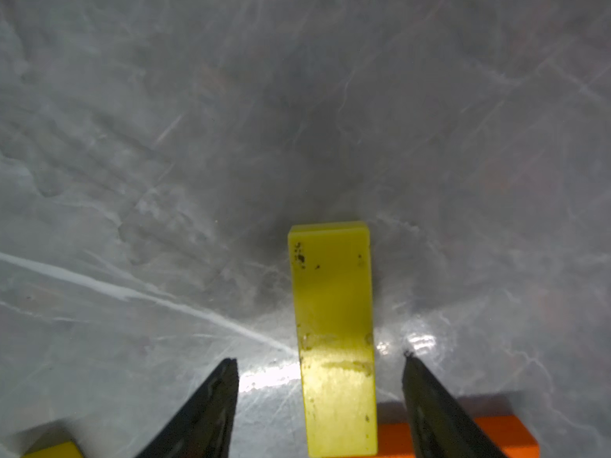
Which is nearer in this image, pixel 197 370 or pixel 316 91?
pixel 316 91

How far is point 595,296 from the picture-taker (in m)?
0.110

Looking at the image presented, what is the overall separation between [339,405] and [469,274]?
73mm

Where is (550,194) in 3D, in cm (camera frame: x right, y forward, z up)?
(9.7, 10.3, 1.3)

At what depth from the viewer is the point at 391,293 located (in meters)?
0.111

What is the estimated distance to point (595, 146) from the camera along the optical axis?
9.9 cm

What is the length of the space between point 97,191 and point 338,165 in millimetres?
97

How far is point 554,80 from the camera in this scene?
3.75 inches

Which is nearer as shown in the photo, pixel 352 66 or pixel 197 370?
pixel 352 66

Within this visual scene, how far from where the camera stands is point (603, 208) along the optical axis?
0.339 ft

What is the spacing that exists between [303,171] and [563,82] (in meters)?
0.101

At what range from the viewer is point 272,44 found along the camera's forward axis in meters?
0.095

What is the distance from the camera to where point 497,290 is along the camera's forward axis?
110mm

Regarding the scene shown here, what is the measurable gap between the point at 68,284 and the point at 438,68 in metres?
0.169

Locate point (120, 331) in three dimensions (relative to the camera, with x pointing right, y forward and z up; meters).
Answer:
(-0.081, 0.117, -0.042)

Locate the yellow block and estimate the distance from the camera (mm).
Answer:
(333, 320), 97 mm

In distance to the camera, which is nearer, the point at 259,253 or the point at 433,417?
the point at 433,417

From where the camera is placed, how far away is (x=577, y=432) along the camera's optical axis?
12.2 cm
